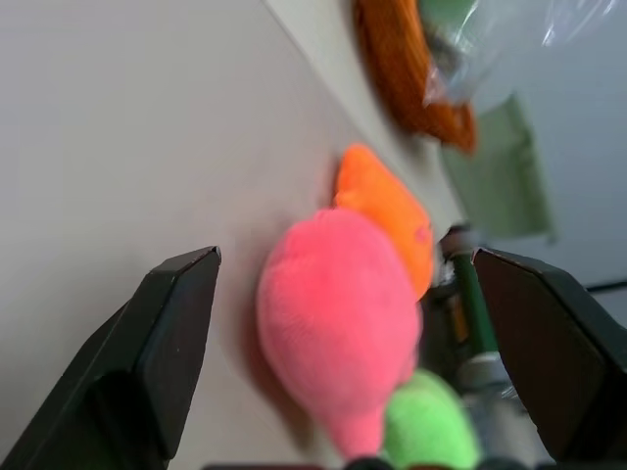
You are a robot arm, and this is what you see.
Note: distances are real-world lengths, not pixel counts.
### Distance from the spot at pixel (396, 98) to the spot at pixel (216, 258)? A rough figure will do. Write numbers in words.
Three hundred seventy-six millimetres

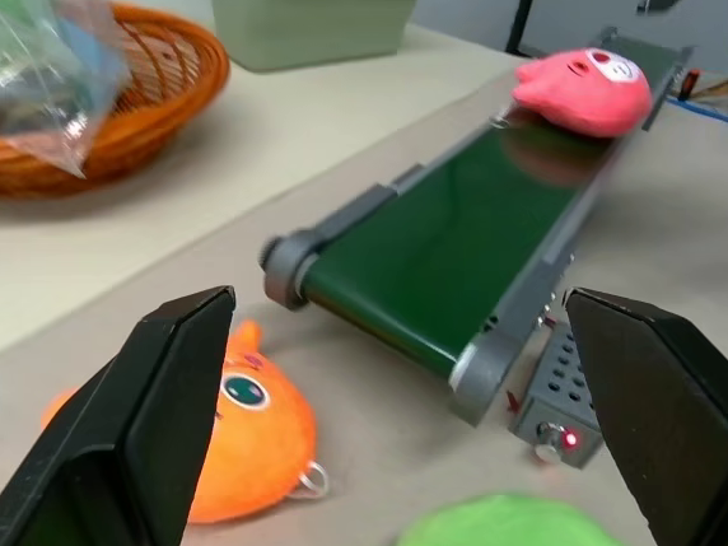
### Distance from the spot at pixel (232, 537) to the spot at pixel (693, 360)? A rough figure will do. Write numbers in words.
One hundred eighty-three millimetres

